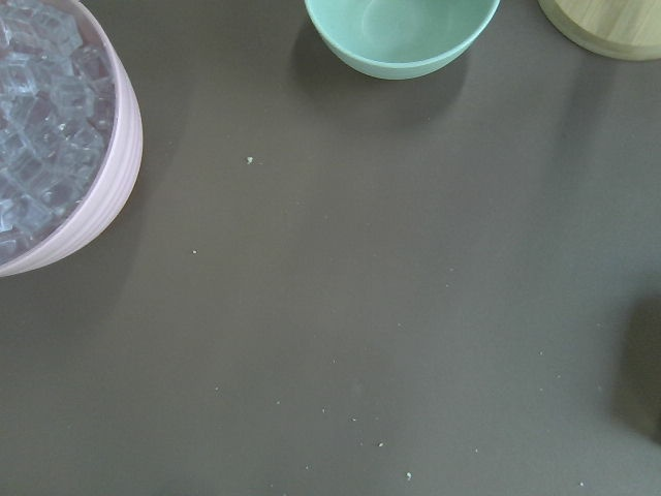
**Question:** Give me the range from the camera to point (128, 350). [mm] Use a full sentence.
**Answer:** Measured from the camera, point (128, 350) is 358 mm away.

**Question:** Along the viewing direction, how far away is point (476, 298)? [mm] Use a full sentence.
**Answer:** The camera sees point (476, 298) at a depth of 341 mm.

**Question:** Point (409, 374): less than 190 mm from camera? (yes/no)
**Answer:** no

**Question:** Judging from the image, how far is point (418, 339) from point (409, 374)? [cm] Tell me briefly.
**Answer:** Straight-line distance, point (418, 339) to point (409, 374): 2.5 cm.

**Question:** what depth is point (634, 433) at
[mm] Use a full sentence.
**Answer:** Point (634, 433) is at a depth of 318 mm.

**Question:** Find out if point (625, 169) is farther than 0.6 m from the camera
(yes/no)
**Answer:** no

